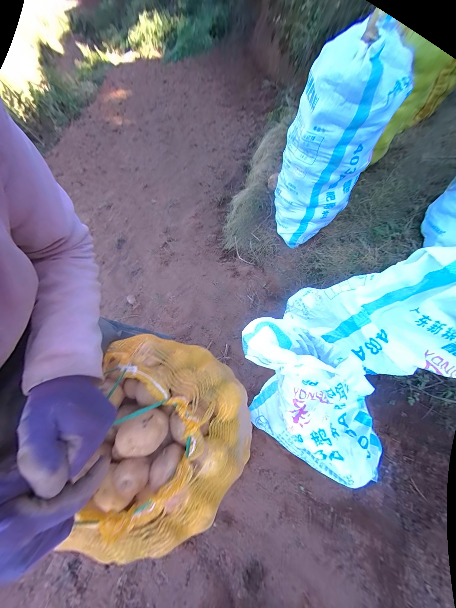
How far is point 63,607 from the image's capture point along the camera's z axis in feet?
2.369

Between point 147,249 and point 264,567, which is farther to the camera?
point 147,249

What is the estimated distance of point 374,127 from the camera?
72.5 cm

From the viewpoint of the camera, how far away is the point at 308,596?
638 mm

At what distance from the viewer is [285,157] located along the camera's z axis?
981mm

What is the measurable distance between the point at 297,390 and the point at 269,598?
774 millimetres

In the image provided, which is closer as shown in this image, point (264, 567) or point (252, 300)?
point (264, 567)

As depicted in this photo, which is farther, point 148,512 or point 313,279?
point 313,279

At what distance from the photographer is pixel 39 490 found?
157 millimetres

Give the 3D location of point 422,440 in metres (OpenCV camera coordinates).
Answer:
(0.818, 0.572, 0.839)

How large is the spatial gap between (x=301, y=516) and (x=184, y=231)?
2092mm

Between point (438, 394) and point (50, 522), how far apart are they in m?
1.264

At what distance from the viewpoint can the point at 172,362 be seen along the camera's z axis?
347mm

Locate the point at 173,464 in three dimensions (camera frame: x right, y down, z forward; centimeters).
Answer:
(-7.6, 22.2, 27.7)

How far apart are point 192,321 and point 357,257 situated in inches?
39.73

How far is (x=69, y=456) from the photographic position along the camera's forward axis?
6.78 inches

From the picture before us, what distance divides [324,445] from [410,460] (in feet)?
1.618

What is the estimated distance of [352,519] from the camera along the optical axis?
72.4 cm

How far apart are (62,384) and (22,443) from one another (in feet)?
0.158

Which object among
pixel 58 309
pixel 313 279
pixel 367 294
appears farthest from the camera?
pixel 313 279

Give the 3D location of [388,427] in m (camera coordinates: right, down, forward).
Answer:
(0.699, 0.538, 0.872)

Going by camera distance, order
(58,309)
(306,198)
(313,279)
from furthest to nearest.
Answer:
(313,279) > (306,198) > (58,309)

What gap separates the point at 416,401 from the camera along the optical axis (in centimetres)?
88.2
